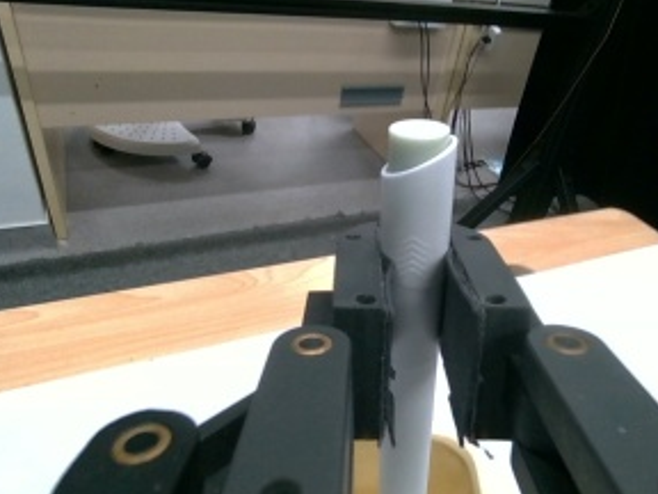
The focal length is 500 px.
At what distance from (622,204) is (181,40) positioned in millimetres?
1342

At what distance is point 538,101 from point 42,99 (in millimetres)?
1265

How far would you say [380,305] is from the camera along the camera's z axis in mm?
77

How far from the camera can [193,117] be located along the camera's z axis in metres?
1.332

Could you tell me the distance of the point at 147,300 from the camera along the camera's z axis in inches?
16.07

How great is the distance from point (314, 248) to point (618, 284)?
1052 millimetres

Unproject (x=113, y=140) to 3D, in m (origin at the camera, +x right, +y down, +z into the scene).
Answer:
(-0.696, -0.345, 1.643)

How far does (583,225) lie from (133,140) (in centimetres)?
144.5

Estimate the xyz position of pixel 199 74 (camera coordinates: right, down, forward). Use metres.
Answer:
(-0.323, -0.436, 1.264)

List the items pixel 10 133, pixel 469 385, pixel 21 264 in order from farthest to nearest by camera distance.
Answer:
pixel 21 264 → pixel 10 133 → pixel 469 385

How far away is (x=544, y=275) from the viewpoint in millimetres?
464

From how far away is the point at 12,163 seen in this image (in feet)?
3.913

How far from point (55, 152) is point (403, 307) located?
4.923 feet

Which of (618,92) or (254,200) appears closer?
(618,92)

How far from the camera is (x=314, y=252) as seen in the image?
56.98 inches

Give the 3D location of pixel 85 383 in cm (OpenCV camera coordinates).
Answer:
(-15.2, 8.5, 32.2)

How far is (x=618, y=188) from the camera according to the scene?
147.7 cm

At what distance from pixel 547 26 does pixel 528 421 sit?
1340 millimetres

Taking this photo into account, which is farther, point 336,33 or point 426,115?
point 426,115

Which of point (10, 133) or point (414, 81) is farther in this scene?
point (414, 81)

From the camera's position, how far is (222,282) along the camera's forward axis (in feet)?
1.429

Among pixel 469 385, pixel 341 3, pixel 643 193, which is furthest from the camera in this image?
pixel 643 193

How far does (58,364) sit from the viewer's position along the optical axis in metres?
0.349
